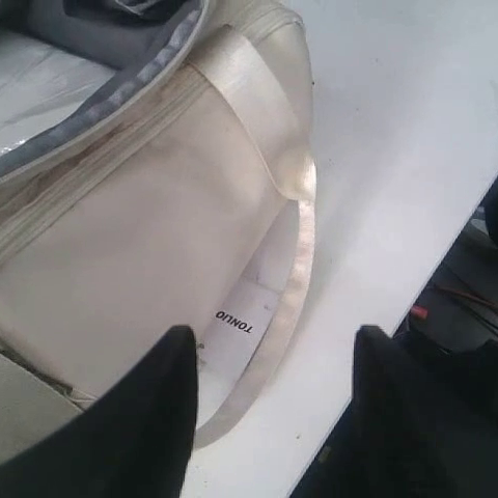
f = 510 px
(1) How much lateral travel brings the tool tip in line with the bag at pixel (107, 227)?
1. 7.7 centimetres left
2. 7.7 centimetres right
Solution: 1
(2) Moving forward 6 centimetres along where it's aimed, does the hand stay short of the bag at pixel (107, 227)?
1. No
2. Yes
Solution: 2
